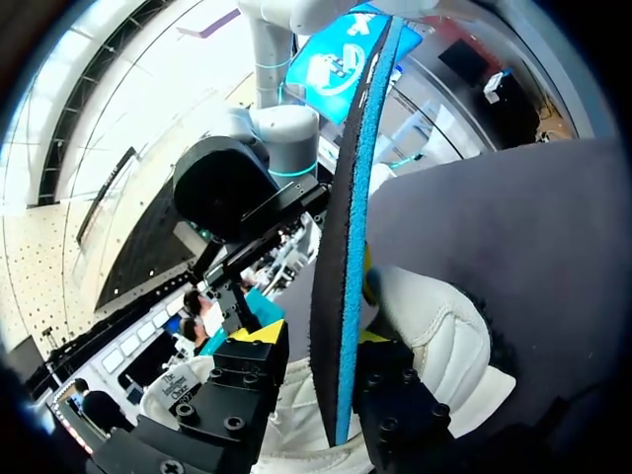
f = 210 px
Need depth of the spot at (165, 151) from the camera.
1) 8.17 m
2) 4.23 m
2
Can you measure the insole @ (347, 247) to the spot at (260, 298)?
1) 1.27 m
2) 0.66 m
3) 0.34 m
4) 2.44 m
2
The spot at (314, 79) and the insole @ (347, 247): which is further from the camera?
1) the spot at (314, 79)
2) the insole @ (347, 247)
1
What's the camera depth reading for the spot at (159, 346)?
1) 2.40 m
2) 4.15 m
2
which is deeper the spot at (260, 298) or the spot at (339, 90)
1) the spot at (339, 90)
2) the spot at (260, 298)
1
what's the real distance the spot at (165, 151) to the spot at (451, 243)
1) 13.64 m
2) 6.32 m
2
